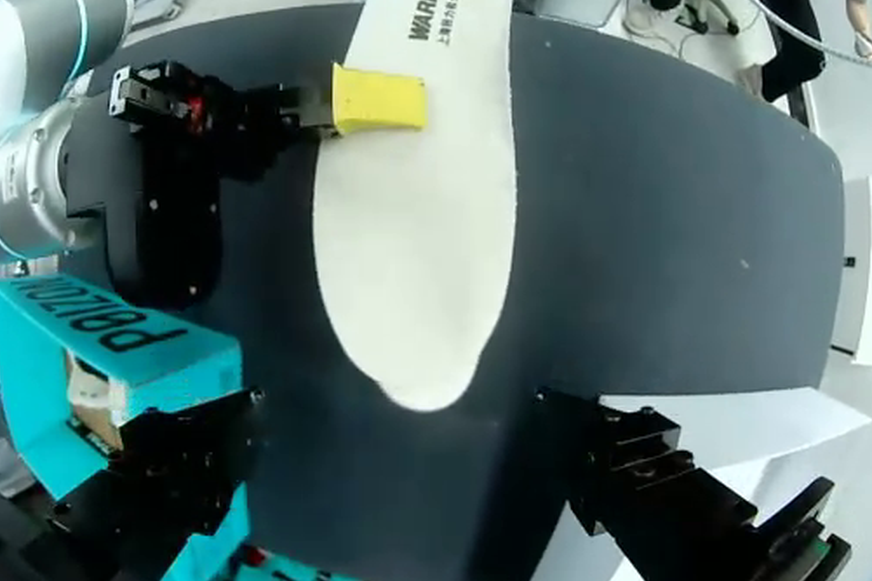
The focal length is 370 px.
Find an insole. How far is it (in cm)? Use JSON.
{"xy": [413, 188], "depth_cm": 14.4}
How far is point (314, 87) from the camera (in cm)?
12.3
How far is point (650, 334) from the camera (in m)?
0.281
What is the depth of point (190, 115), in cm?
12.4
